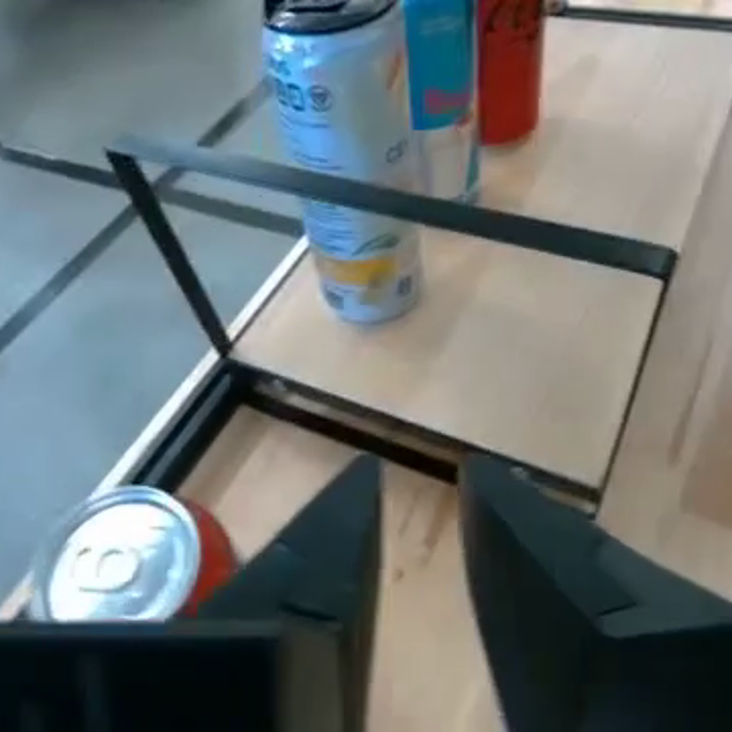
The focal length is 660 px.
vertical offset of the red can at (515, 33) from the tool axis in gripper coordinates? up 11.0cm
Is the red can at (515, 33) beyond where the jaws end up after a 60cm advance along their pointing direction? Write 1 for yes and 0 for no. 0
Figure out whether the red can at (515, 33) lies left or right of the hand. right
